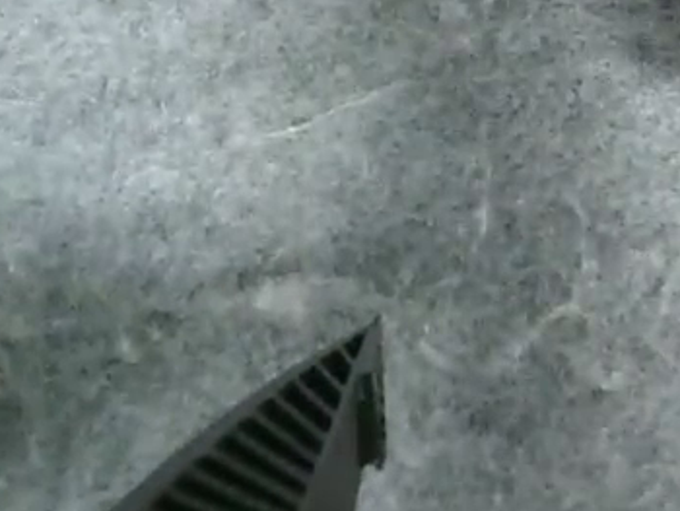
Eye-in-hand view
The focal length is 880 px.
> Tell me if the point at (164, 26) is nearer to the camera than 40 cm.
yes
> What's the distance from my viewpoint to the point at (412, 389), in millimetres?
191 mm
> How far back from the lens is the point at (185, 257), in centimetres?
19.8 cm
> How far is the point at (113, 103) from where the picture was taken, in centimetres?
20.7 cm
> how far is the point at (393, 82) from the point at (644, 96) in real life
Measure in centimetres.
6.3 cm
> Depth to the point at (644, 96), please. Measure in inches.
8.3 in
